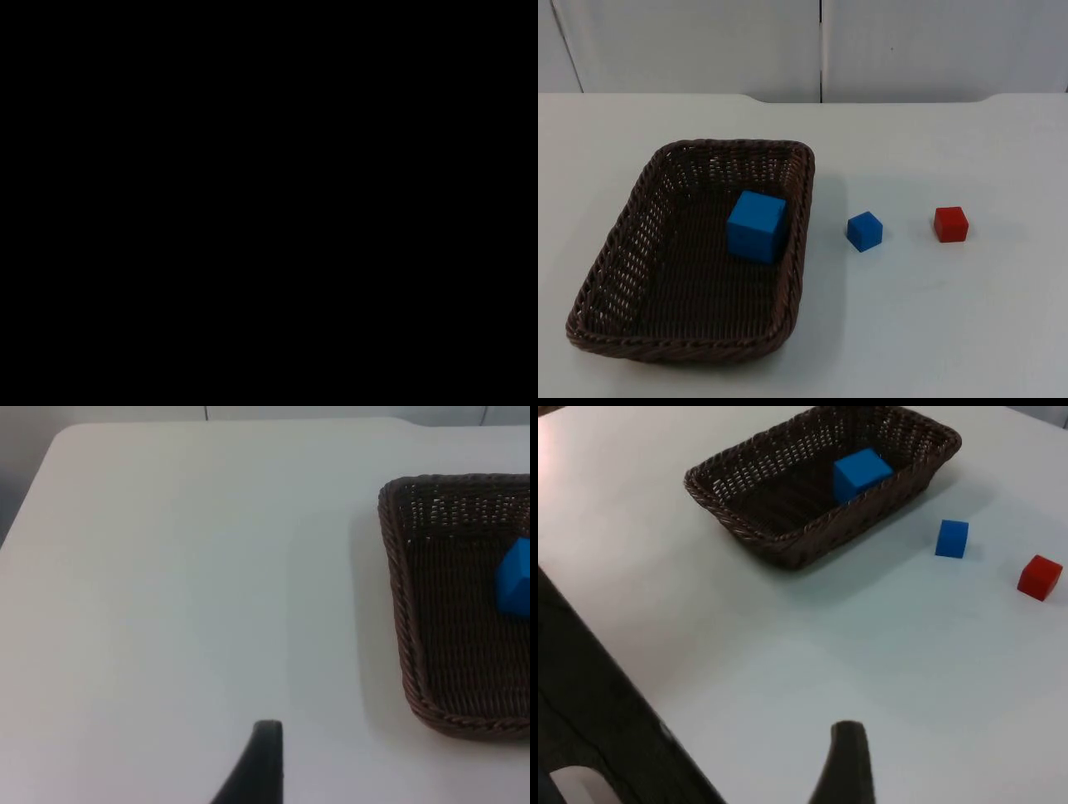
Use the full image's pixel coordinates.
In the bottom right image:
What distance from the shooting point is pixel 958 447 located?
58.2cm

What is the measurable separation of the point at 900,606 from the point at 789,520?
180 millimetres

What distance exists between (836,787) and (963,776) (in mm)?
345

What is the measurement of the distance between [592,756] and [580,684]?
0.237 metres

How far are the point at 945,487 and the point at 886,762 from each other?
38.6cm

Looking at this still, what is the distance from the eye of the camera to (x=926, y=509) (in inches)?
24.31

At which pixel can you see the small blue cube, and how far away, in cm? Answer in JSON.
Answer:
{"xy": [950, 539], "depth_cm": 54.4}

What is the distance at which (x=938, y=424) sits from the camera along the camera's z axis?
613mm

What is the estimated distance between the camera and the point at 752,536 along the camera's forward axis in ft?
1.630

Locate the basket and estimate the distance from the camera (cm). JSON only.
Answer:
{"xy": [755, 531], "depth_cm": 50.1}

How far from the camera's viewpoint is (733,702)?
454mm

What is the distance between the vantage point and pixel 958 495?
63.2cm

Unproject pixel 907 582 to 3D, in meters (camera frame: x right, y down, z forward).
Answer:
(0.112, -0.040, 0.539)

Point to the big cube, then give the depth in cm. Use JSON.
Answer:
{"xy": [861, 473], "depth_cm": 56.3}

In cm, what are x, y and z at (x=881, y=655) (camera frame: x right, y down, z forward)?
(7.5, 3.5, 47.7)

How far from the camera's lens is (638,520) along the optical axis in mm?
638

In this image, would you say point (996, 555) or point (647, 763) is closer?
point (996, 555)

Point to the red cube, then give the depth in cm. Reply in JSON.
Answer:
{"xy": [1040, 577], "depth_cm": 49.6}

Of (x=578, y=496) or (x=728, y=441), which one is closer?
(x=578, y=496)

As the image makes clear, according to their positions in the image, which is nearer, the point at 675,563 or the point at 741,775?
the point at 741,775

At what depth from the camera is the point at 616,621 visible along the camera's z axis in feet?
1.732
